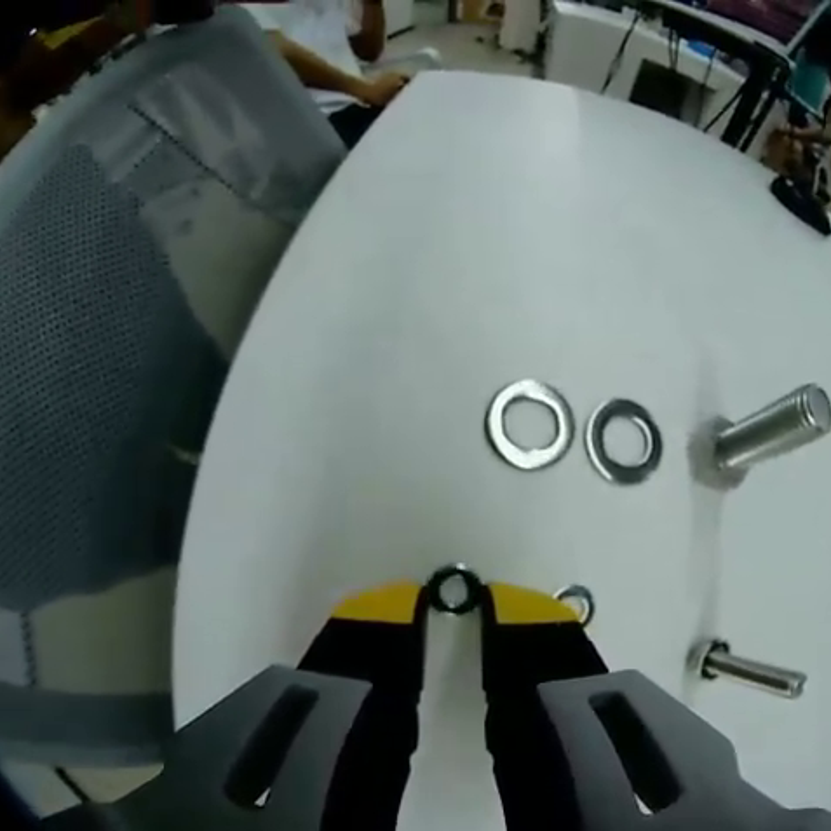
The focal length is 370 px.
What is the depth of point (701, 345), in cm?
15.1
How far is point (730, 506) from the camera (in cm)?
12.6
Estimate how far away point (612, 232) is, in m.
0.175
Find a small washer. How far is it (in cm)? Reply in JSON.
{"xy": [526, 391], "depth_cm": 14.4}
